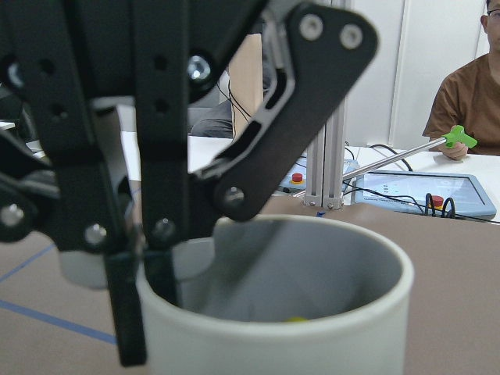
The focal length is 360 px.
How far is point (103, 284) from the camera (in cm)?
10.9
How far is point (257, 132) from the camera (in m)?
0.11
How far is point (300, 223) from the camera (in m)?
0.15
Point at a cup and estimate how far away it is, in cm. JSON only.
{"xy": [298, 294], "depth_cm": 15.6}
